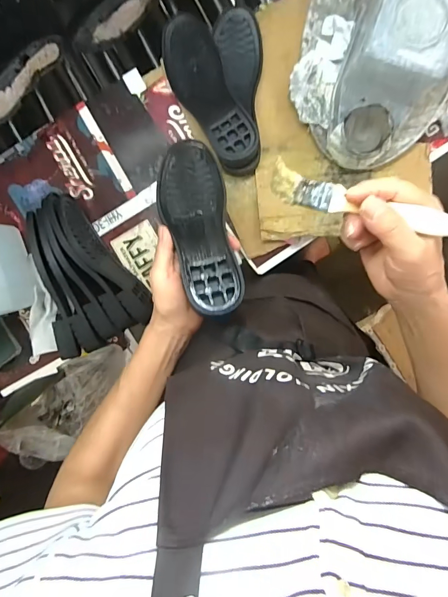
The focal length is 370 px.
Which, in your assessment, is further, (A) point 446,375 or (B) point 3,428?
(B) point 3,428

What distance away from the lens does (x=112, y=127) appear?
56.8 cm

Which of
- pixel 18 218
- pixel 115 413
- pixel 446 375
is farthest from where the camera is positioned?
pixel 18 218

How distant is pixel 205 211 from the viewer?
1.454ft

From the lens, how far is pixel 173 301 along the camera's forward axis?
1.335ft

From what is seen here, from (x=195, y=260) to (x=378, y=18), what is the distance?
0.339 m

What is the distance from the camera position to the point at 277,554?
0.611 ft

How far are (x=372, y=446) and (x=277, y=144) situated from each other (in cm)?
46.5

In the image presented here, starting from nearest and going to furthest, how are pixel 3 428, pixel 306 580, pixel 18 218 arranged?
1. pixel 306 580
2. pixel 18 218
3. pixel 3 428

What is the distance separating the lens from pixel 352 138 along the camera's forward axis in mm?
518

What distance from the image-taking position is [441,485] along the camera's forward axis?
216mm

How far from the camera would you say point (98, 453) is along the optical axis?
1.314 ft

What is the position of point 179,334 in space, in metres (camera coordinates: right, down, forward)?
(-0.050, 0.041, 0.423)

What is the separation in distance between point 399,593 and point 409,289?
21.5 cm

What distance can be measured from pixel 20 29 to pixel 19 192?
0.831ft

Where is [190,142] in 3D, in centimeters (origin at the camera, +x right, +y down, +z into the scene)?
(-4.2, -19.6, 46.7)

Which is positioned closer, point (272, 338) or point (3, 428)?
point (272, 338)

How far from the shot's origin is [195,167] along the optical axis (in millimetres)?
467

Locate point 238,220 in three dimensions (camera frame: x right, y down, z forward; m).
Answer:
(0.022, -0.119, 0.571)

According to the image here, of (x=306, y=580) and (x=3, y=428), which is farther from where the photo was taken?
(x=3, y=428)

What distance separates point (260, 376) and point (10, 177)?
0.539 metres

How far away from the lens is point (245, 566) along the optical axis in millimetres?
186

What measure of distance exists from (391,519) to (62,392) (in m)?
1.200
